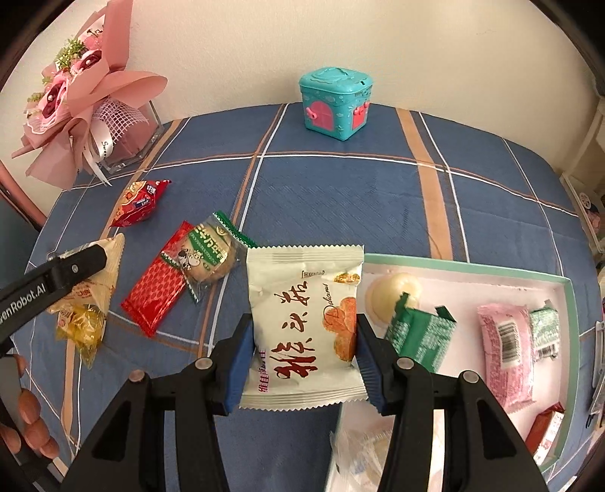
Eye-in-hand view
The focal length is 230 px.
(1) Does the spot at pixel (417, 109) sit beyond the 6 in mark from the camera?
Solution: Yes.
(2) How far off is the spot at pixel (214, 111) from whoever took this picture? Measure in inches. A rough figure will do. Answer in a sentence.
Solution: The camera sees the spot at pixel (214, 111) at a depth of 15 in.
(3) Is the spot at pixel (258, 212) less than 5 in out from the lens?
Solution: No.
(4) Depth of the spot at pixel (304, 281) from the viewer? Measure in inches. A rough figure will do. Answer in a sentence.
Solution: Measured from the camera, the spot at pixel (304, 281) is 5 in away.
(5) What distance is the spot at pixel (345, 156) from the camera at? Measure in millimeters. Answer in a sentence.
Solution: The z-distance from the camera to the spot at pixel (345, 156) is 267 mm.
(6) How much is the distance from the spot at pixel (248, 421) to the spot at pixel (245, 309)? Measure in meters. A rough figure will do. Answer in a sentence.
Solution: In the real scene, the spot at pixel (248, 421) and the spot at pixel (245, 309) are separated by 0.10 m, point to point.
